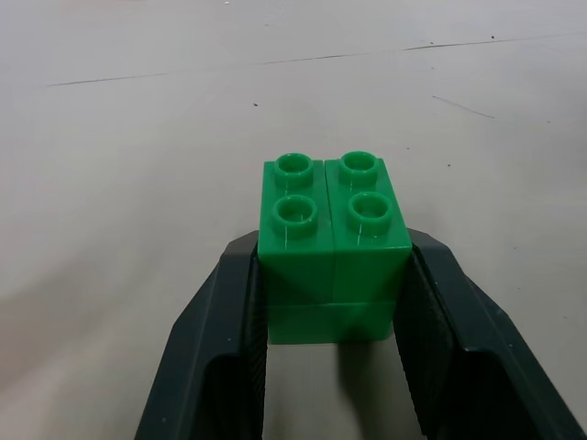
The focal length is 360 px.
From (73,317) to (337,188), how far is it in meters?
0.085

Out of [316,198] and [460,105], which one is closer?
[316,198]

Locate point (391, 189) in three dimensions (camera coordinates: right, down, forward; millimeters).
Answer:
(23, -7, 86)

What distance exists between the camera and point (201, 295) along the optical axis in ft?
0.227

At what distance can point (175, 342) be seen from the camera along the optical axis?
63mm

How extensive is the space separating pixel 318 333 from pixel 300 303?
0.039ft

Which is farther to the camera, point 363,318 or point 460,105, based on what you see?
point 460,105

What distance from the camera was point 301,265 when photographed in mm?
77

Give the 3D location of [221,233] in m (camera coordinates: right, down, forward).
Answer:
(-0.026, 0.005, 0.128)

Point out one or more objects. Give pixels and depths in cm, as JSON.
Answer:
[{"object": "green cube", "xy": [327, 238], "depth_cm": 7.6}]

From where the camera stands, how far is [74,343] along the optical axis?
9.9 centimetres

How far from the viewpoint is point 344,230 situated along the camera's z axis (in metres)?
0.078

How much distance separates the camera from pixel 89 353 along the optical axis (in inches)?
3.84

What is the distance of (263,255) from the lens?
75 millimetres

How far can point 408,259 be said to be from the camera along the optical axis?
0.251 ft

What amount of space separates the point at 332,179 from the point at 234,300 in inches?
1.62

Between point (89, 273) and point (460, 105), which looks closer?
point (89, 273)
